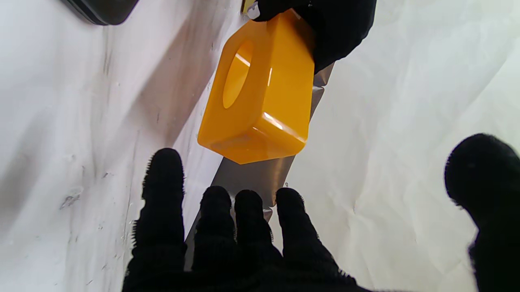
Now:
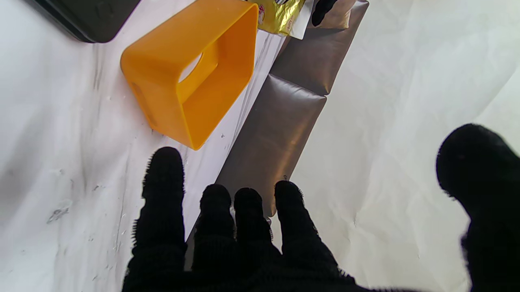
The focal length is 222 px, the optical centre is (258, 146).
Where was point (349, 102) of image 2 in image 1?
[347, 93]
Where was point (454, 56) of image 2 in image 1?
[448, 46]
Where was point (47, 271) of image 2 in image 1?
[60, 259]
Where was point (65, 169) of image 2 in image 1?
[76, 155]
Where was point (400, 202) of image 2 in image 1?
[397, 190]
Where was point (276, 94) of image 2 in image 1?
hidden
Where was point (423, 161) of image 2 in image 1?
[419, 149]
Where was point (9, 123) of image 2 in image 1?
[24, 106]
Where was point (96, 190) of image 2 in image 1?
[105, 178]
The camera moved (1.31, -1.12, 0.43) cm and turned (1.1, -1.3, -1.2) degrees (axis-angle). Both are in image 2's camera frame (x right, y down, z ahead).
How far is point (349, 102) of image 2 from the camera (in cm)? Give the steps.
Same point in image 1: (347, 93)
Lens distortion: small
Without the rotation = (347, 93) rotated by (-1.1, 1.3, 1.2) degrees = (354, 99)
Parallax in x = 354 - 349 = 5 px, too small to triangulate
Depth: about 64.2 cm
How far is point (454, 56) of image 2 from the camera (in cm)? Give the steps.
Same point in image 1: (448, 46)
Lens distortion: small
Without the rotation = (448, 46) rotated by (-1.1, 1.3, 1.2) degrees = (457, 53)
Parallax in x = 457 - 454 = 3 px, too small to triangulate
Depth: about 66.1 cm
